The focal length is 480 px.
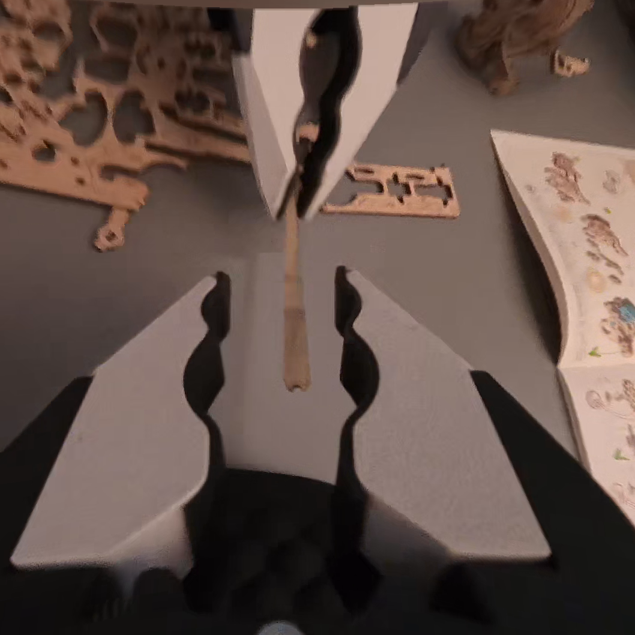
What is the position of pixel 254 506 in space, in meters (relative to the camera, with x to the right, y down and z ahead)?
(-0.023, 0.066, 0.168)

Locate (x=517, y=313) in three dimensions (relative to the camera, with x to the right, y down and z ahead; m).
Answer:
(0.106, -0.003, 0.268)

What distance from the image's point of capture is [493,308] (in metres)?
0.263

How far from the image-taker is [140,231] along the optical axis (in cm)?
20.3

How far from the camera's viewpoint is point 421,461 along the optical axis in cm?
7.7

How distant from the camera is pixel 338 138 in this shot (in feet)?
0.627

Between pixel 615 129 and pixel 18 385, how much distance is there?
40.2cm

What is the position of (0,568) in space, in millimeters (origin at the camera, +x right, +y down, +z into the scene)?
(-41, 32, 60)

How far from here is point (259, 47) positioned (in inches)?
6.39

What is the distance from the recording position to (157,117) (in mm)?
216

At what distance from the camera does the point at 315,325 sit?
0.723ft

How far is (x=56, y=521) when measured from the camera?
65 mm

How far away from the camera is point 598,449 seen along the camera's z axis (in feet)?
0.838

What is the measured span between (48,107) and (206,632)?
0.719 ft
